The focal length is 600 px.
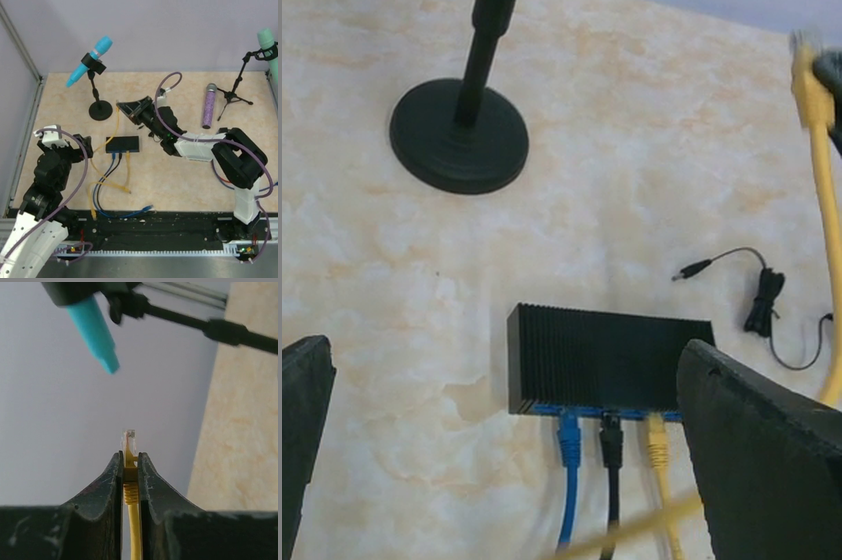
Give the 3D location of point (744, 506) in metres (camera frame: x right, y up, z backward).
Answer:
(0.032, -0.041, -0.110)

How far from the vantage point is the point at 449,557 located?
0.32 metres

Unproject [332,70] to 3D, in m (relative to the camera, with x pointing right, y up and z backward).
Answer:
(-0.186, 0.169, -0.462)

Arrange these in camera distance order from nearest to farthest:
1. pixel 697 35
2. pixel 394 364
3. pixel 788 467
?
1. pixel 788 467
2. pixel 394 364
3. pixel 697 35

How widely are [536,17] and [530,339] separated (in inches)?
13.91

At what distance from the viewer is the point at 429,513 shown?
0.33 m

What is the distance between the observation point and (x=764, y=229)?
1.728 ft

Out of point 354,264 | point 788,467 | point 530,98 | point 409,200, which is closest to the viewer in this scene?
point 788,467

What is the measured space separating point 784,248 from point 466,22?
347mm

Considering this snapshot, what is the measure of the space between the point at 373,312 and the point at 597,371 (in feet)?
0.48

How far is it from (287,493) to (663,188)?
43.9 cm

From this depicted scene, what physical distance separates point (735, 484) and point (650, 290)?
1.128ft

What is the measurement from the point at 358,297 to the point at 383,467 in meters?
0.11

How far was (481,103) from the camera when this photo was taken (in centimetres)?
43.9

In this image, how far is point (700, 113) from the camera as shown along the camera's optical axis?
0.58 meters

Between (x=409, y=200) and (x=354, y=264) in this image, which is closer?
(x=354, y=264)

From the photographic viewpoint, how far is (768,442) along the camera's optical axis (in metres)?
0.10

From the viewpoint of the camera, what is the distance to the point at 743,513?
11.1 centimetres

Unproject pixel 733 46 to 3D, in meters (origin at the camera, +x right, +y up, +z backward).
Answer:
(0.180, 0.248, -0.650)

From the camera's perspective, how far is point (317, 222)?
394 mm

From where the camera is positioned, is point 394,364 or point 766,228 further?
point 766,228

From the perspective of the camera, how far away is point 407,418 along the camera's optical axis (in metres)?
0.35
